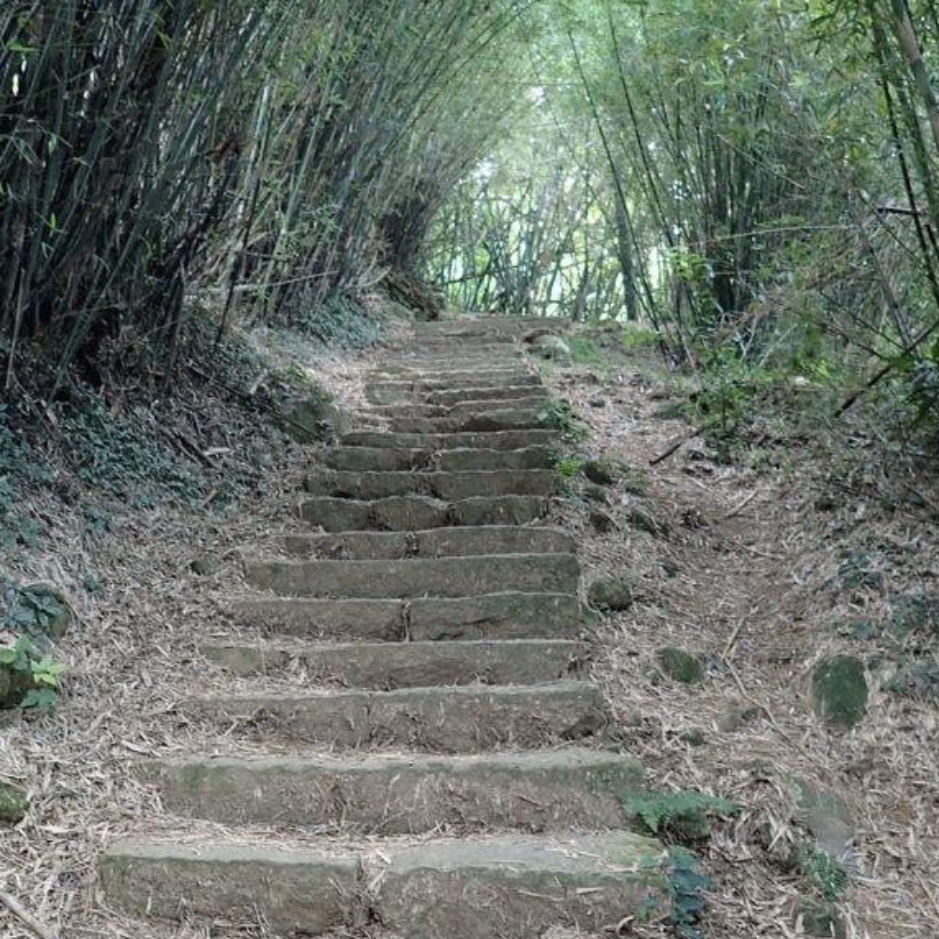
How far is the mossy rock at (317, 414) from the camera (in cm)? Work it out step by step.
Endpoints: (279, 416), (346, 416)
True span: about 29.1 cm
Apparent span = 346 - 279 = 67 px
Focal length: about 1050 px
Depth = focal length * true span / apparent span = 1050 * 29.1 / 67 = 456.0 cm
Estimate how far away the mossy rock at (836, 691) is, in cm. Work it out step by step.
Endpoints: (840, 653), (839, 730)
True span: about 20.5 cm
Apparent span = sqrt((840 - 839)^2 + (730 - 653)^2) = 77 px
Depth = focal length * true span / apparent span = 1050 * 20.5 / 77 = 279.5 cm
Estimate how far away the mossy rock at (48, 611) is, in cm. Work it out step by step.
Endpoints: (50, 583), (50, 638)
True span: about 13.9 cm
Apparent span = 638 - 583 = 55 px
Depth = focal length * true span / apparent span = 1050 * 13.9 / 55 = 265.4 cm
